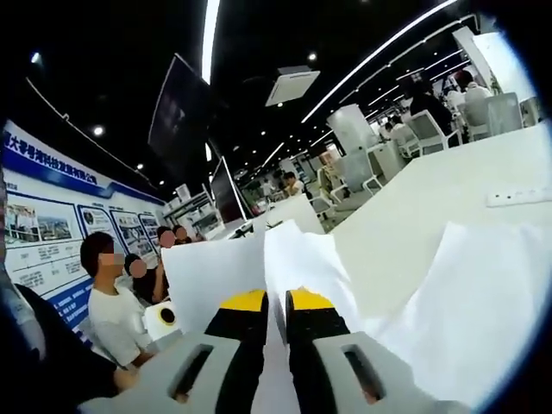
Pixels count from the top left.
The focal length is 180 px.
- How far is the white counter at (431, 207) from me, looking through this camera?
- 30.9 centimetres
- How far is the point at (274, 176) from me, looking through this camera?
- 489.1 centimetres
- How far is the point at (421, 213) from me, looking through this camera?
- 32.2 centimetres
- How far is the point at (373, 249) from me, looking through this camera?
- 32.9 centimetres
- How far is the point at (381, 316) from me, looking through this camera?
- 17.5 centimetres
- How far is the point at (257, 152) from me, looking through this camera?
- 479.1 centimetres
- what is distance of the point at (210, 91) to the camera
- 48.1 centimetres
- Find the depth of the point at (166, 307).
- 19.4 centimetres
